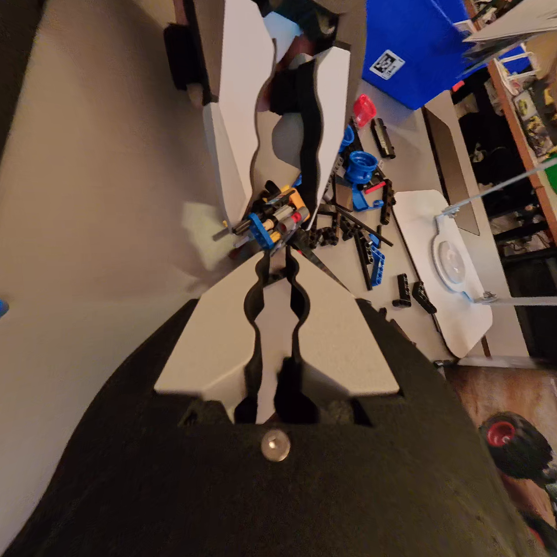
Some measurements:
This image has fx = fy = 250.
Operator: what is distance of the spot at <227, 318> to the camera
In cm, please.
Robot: Roughly 8.5 cm.
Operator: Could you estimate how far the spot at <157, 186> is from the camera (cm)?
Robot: Roughly 16.3 cm.
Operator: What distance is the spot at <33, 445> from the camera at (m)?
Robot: Roughly 0.107 m.
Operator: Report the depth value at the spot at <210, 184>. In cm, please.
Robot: Roughly 18.5 cm.
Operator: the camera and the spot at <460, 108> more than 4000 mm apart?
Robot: No.
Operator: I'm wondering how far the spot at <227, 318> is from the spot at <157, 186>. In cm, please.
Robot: Roughly 12.6 cm.
